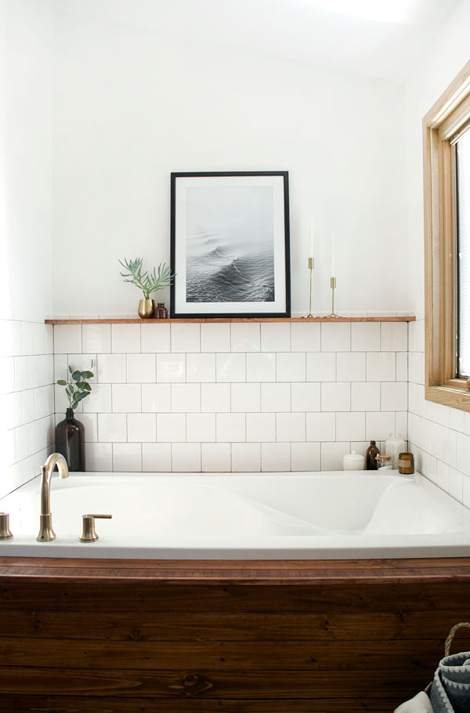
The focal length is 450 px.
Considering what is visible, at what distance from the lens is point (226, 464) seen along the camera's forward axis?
91.8 inches

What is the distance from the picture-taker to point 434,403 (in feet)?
6.50

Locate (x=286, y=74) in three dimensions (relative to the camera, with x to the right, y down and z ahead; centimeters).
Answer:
(27, -146, 231)

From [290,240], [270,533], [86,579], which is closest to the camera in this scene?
[86,579]

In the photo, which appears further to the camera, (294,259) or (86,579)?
(294,259)

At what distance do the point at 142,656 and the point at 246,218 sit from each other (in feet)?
6.21

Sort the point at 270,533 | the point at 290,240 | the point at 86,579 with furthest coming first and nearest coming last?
the point at 290,240 > the point at 270,533 > the point at 86,579

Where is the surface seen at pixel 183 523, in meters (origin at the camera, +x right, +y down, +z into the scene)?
(-0.23, 0.76, 2.03)

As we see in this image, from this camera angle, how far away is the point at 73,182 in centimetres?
233

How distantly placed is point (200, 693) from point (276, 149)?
2322mm

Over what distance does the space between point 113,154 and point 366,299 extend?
5.00 ft

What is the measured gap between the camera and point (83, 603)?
131 centimetres

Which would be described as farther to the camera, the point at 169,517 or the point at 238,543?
the point at 169,517

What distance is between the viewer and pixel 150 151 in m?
2.33

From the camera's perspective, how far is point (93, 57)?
2.32m

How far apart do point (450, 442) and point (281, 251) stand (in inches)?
46.4

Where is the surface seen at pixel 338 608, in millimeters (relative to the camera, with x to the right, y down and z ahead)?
(303, 736, 1302)

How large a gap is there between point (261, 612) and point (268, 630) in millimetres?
58

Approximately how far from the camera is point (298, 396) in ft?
7.61

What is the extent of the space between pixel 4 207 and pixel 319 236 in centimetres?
148

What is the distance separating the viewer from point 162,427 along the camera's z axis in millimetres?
2336

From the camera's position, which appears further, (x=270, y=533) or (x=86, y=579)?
(x=270, y=533)

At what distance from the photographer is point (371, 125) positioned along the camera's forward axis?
90.7 inches
